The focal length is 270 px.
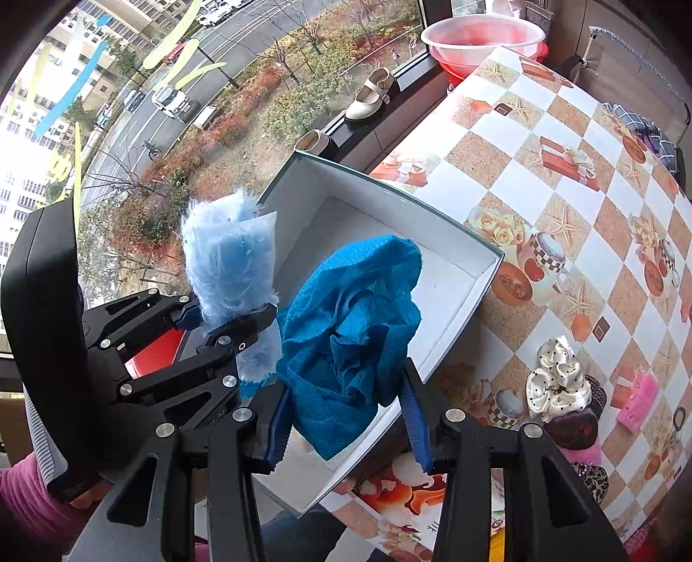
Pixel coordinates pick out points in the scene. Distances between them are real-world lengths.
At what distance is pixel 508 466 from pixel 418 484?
0.557 feet

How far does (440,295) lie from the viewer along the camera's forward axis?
0.863 feet

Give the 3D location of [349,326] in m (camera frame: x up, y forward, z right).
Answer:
(-0.011, 0.097, 0.000)

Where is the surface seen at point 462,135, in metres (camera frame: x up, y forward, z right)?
(0.203, 0.272, 0.145)

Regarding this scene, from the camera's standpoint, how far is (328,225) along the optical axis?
0.308m

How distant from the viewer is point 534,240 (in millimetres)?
238

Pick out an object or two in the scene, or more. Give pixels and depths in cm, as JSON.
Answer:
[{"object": "crumpled teal cloth", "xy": [354, 332], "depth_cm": 9.4}, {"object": "white box", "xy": [454, 268], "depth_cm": 26.1}, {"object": "cream polka-dot scrunchie", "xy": [558, 380], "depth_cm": 18.5}, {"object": "checkered tablecloth", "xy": [540, 181], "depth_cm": 23.9}]

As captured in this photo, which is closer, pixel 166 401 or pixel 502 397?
pixel 166 401

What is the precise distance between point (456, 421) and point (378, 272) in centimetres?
5.9

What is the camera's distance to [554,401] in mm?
183

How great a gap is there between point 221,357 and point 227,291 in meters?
0.035

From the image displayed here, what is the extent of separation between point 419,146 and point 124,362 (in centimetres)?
36.4

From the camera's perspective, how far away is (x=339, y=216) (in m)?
0.305

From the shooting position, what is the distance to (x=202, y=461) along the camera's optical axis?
6.0 cm

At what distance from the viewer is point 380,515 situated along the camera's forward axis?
0.800ft

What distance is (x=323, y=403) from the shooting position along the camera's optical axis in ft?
0.322

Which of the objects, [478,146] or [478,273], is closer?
[478,273]

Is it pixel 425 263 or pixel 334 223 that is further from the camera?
pixel 334 223
